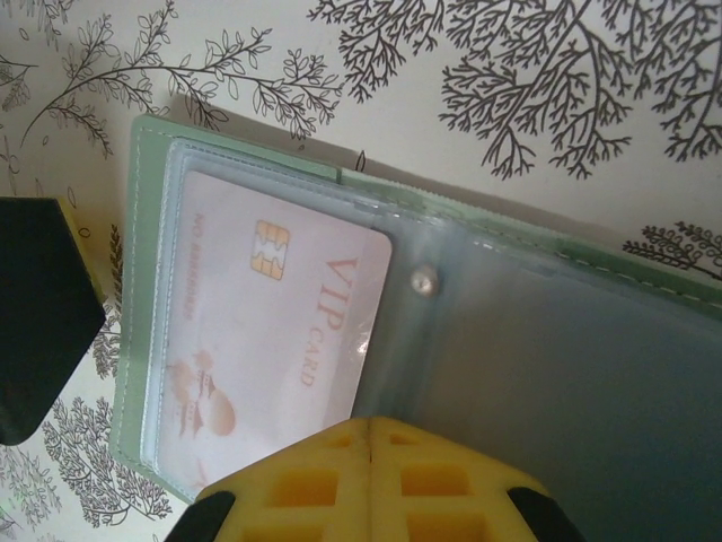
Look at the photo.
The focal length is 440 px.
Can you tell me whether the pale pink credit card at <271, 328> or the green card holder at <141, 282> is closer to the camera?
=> the pale pink credit card
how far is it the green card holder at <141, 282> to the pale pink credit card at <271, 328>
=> approx. 4.9 centimetres
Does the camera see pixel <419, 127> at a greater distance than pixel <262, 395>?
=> nope
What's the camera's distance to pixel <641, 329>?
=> approx. 7.0 centimetres
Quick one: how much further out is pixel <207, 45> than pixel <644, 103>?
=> approx. 3.9 centimetres
